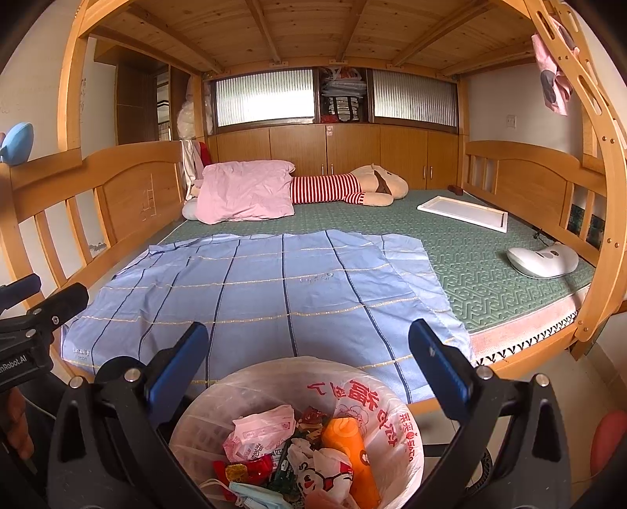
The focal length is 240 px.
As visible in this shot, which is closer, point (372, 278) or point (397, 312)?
point (397, 312)

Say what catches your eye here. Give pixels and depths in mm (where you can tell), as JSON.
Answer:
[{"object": "bin", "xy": [404, 450], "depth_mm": 179}, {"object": "orange packet", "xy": [349, 454], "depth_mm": 222}, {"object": "pink wrapper", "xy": [261, 431], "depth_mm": 243}, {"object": "pink pillow", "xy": [245, 192], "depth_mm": 1144}, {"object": "blue checked sheet", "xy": [255, 286], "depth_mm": 606}, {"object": "blue face mask", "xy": [255, 497]}]

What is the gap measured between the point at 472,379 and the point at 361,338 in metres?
0.39

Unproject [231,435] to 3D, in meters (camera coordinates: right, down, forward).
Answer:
(-0.105, 0.241, 0.242)

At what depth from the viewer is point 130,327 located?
44.1 cm

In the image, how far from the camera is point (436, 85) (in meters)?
1.32

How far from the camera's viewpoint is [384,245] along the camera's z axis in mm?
783

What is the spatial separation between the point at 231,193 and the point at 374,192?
766mm

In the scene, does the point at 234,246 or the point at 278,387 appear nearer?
the point at 278,387

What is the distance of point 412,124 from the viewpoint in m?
1.49

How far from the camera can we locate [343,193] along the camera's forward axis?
1302mm

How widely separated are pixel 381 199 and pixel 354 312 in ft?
2.93

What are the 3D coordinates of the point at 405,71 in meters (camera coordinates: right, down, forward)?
(0.664, -1.283, 1.229)

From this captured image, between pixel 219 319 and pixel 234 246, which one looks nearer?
pixel 219 319

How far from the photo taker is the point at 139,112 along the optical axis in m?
1.92

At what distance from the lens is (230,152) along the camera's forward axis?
1.53 m

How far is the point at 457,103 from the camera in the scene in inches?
53.00

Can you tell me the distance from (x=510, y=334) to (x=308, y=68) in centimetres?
184.2
